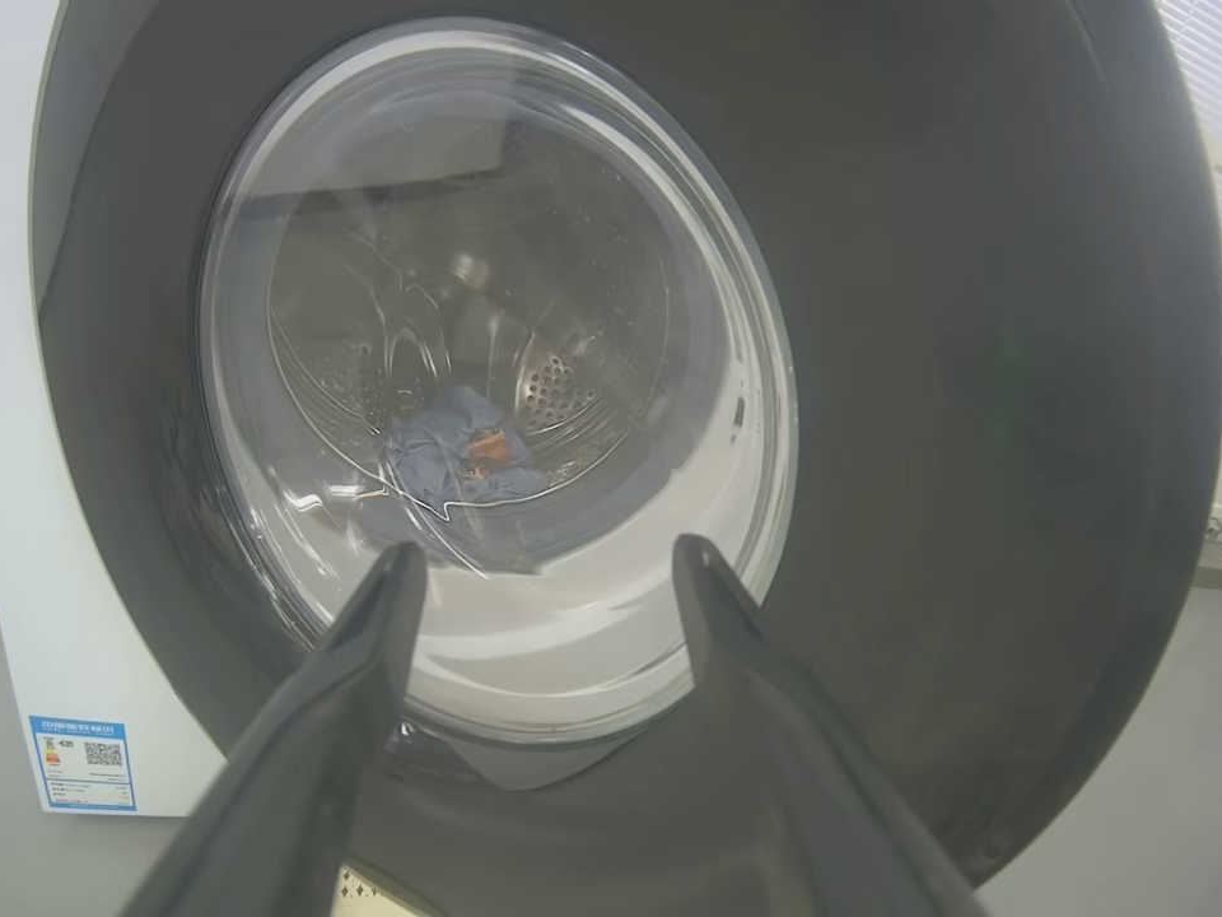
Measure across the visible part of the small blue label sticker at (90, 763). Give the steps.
True size ≈ 6.2 cm
Edges: (40, 763), (129, 763)
Size in pixels = 129 - 40 = 89 px
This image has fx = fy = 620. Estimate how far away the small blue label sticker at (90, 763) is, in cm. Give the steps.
Distance from the camera = focal length · true size / size in pixels = 620 · 6.2 / 89 = 43.2 cm
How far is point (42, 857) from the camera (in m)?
0.434
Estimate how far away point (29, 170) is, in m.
0.271
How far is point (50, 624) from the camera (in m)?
0.375
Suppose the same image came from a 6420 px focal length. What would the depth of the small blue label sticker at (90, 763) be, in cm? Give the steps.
Distance from the camera = focal length · true size / size in pixels = 6420 · 6.2 / 89 = 447.2 cm
